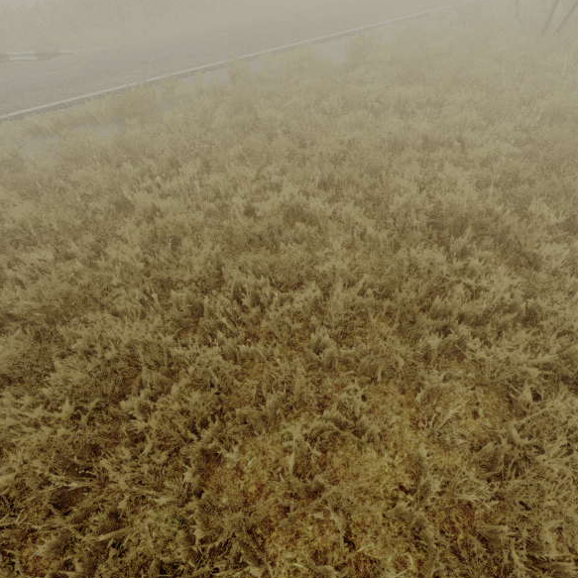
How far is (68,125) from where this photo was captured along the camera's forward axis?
8525 millimetres

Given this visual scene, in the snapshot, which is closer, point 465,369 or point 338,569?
point 338,569

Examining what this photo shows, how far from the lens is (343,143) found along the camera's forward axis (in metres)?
6.12

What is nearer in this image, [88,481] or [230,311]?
[88,481]

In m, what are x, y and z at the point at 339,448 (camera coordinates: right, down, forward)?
(0.45, 1.43, 2.77)

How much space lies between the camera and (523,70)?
788 cm

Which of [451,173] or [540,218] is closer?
[540,218]

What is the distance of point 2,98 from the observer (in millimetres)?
10429

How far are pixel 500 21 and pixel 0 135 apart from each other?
15.2m

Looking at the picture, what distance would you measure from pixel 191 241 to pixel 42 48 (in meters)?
19.0

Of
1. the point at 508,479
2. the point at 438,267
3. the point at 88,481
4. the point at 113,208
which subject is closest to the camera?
the point at 508,479

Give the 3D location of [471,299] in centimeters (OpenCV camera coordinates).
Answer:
(208, 13, 354)

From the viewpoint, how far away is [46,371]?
10.8 ft

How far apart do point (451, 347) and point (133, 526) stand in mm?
3293

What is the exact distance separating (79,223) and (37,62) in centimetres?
1475

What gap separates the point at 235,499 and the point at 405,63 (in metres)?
12.0

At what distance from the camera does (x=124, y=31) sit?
17.2m

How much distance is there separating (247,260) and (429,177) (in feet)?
10.6

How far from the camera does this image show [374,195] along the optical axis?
204 inches

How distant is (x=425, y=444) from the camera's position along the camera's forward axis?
271cm

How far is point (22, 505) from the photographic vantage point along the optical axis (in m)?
2.74

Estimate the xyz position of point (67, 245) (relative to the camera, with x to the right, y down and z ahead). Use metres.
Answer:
(-3.44, -0.67, 5.09)

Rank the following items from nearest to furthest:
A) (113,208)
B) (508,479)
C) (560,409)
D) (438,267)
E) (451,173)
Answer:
(560,409) < (508,479) < (438,267) < (451,173) < (113,208)
